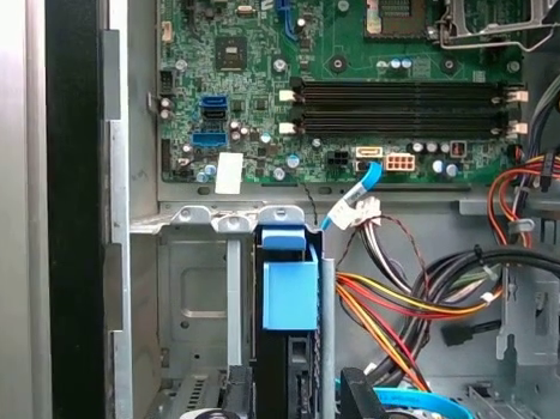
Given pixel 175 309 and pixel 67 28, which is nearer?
pixel 67 28

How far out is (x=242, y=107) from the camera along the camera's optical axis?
31.5 centimetres

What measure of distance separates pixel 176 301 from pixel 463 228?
0.684 ft

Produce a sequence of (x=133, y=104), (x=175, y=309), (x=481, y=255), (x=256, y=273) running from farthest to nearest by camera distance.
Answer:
1. (x=175, y=309)
2. (x=481, y=255)
3. (x=133, y=104)
4. (x=256, y=273)

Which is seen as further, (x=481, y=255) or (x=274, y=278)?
(x=481, y=255)

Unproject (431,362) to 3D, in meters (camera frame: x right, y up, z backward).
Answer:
(0.108, -0.110, -0.343)

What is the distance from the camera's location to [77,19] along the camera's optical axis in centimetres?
15.8

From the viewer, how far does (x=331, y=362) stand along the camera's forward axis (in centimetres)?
19.3

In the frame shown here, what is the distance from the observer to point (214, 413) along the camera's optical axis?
11.9cm

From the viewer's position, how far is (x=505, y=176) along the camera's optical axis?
0.304 metres

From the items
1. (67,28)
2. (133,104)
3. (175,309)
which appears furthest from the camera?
(175,309)

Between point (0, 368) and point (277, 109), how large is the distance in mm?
272

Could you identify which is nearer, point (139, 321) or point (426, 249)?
point (139, 321)

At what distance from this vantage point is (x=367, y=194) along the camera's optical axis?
1.082 ft

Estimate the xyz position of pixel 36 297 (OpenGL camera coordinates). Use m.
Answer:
(-0.175, -0.063, -0.335)

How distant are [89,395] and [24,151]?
229mm

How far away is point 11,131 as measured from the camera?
12.96 inches

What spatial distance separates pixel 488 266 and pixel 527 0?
17.1 cm

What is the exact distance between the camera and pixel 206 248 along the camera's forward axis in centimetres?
33.3

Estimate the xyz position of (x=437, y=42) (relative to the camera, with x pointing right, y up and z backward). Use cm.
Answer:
(10.4, 11.1, -31.6)

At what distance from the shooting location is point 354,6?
1.034 ft

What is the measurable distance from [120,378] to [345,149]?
206 mm

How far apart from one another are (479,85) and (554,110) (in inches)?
2.45
